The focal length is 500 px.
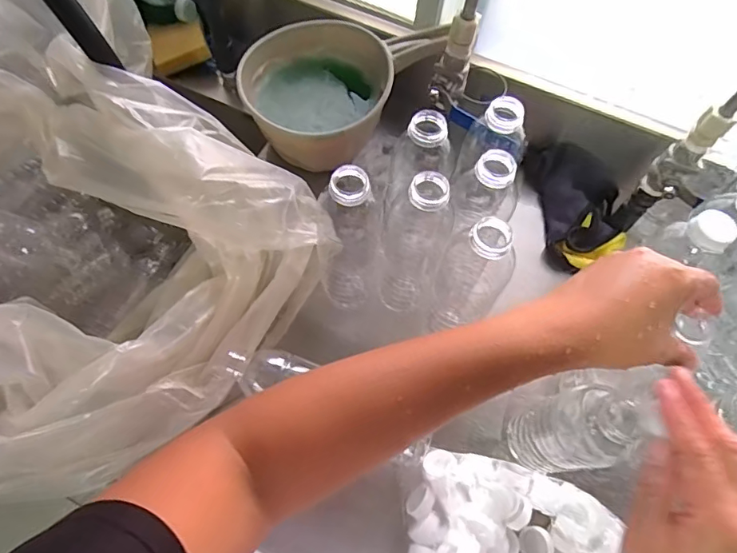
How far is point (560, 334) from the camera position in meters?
0.30

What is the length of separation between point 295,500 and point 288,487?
0.039 feet

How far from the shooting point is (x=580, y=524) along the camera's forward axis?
0.45 metres

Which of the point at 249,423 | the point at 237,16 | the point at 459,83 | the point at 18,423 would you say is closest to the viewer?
the point at 249,423

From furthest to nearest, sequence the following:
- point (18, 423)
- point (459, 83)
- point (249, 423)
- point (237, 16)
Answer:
point (237, 16), point (459, 83), point (18, 423), point (249, 423)

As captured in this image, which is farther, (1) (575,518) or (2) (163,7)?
(2) (163,7)

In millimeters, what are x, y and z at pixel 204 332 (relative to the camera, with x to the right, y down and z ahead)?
(-159, 55, 483)

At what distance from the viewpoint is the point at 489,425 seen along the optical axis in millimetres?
520

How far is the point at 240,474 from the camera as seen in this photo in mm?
273

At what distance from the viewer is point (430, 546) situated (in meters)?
0.44

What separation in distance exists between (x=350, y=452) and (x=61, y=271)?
1.606ft

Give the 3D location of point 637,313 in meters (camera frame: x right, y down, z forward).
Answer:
(0.164, 0.023, 0.304)

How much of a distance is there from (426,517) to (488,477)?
70mm

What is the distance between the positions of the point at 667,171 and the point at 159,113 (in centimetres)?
50.3

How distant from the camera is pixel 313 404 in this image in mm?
294

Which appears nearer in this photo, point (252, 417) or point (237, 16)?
point (252, 417)

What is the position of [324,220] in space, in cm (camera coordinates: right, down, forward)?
(-4.9, -6.1, 55.2)

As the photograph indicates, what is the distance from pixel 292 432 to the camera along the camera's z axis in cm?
28.7

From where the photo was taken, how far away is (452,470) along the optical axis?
18.22 inches

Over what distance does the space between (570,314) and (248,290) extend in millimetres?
320

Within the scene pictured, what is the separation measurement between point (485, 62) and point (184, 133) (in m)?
0.37

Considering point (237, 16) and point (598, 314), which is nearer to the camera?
point (598, 314)

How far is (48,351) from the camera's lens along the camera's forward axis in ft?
1.54
